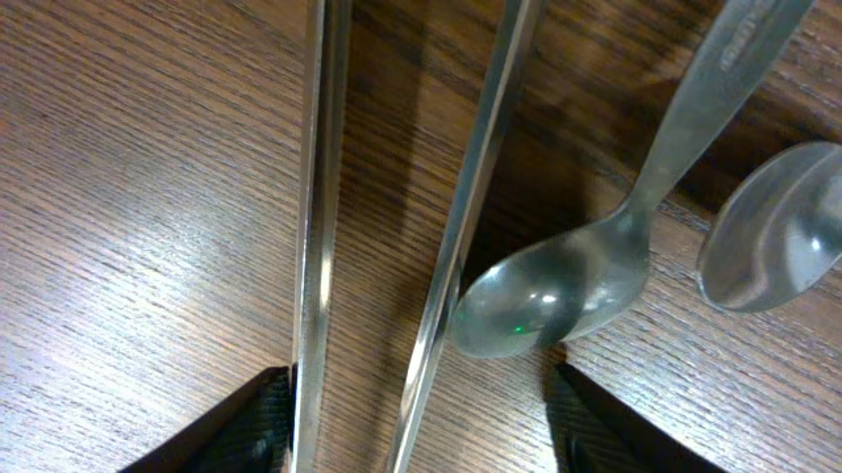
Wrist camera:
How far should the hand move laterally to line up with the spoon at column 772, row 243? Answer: right 6.0 centimeters
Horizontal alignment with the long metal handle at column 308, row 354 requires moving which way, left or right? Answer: left
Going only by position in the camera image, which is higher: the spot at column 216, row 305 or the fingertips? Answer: the spot at column 216, row 305
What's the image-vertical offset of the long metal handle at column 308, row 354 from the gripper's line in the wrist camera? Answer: up 0.2 centimeters
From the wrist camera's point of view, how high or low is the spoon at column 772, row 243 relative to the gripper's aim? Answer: up 4.0 centimeters
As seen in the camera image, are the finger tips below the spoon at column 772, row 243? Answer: yes
